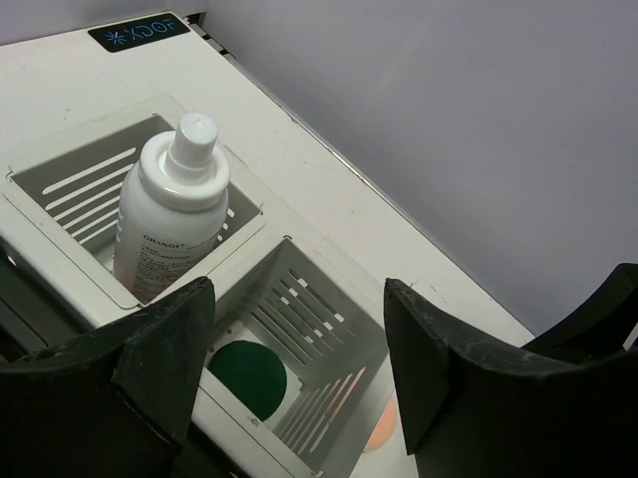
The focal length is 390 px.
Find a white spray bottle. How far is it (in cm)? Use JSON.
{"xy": [170, 214], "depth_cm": 14.9}
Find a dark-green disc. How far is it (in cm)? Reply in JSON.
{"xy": [245, 377], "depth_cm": 25.1}
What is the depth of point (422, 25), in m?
0.380
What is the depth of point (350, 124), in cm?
47.8
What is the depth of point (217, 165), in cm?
15.5
